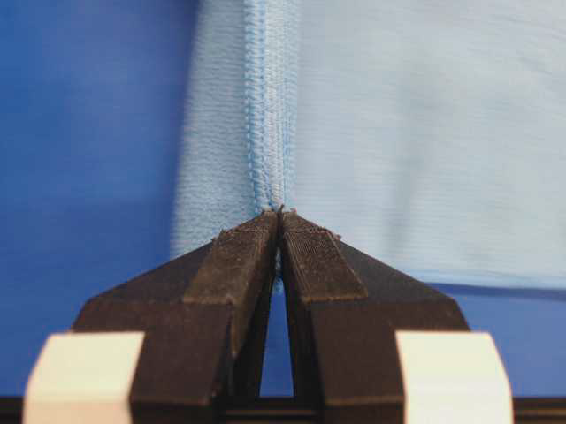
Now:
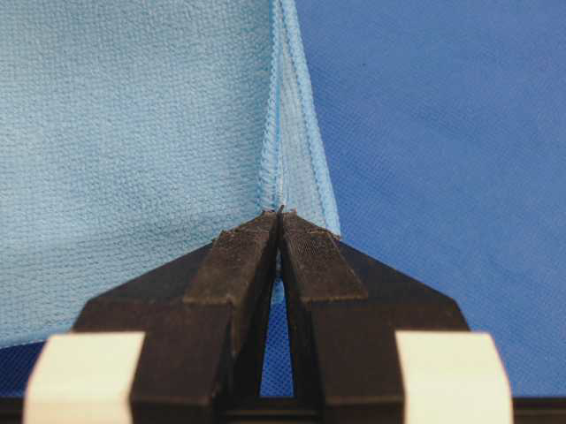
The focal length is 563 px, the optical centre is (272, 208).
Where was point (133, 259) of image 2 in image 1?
out of view
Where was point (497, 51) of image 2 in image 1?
out of view
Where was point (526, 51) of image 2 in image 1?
out of view
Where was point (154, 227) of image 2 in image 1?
out of view
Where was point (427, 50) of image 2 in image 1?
out of view
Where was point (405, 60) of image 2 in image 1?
out of view
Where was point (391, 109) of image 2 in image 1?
out of view
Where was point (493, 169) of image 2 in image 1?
out of view
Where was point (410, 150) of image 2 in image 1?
out of view
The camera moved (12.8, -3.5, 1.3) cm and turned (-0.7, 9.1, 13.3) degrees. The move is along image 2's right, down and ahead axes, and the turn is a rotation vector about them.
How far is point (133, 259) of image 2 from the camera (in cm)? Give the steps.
Match in image 1: out of view, so can't triangulate
Depth ≈ 17.9 cm
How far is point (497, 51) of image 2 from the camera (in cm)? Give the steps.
Match in image 1: out of view, so can't triangulate
Depth ≈ 21.0 cm
